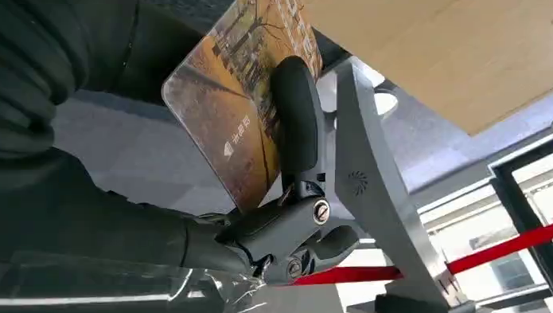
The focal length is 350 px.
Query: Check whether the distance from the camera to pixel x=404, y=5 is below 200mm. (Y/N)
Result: N
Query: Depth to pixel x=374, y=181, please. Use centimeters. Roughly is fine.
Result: approximately 125cm
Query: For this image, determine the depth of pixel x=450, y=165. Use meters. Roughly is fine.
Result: approximately 3.11m
